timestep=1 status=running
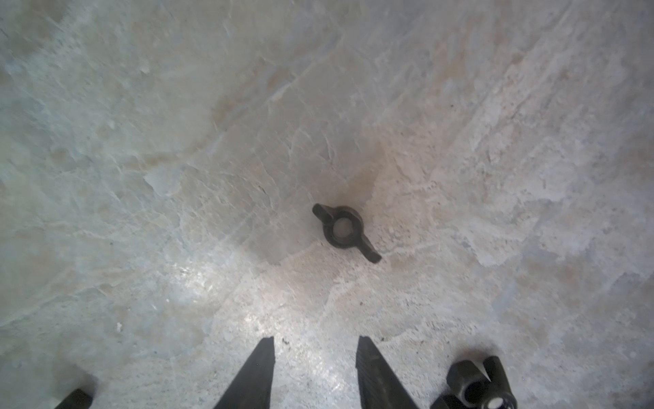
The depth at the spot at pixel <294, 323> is 13.0 cm.
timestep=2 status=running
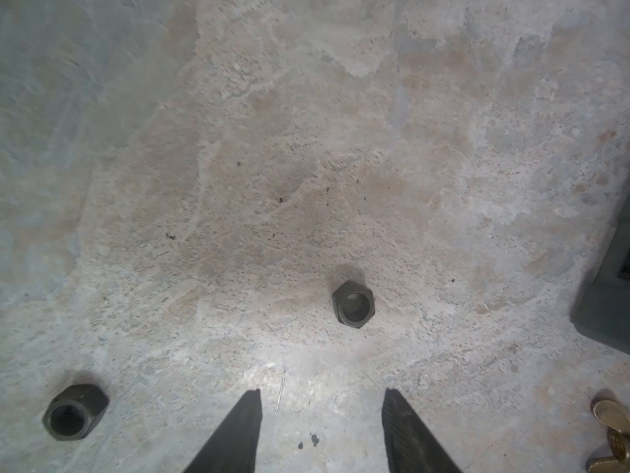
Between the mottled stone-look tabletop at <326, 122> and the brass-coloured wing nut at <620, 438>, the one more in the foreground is the mottled stone-look tabletop.
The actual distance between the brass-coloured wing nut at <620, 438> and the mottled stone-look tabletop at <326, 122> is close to 27.3 cm.
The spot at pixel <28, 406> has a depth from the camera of 13.3 cm.
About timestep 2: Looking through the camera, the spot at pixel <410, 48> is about 14.3 cm away.
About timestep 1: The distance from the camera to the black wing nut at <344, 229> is 12.1 cm.
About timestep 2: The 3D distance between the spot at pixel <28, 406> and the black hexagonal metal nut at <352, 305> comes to 17.1 cm.
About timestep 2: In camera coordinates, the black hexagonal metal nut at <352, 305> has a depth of 14.0 cm.
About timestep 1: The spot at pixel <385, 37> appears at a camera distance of 10.6 cm.
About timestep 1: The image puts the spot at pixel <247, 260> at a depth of 12.1 cm.
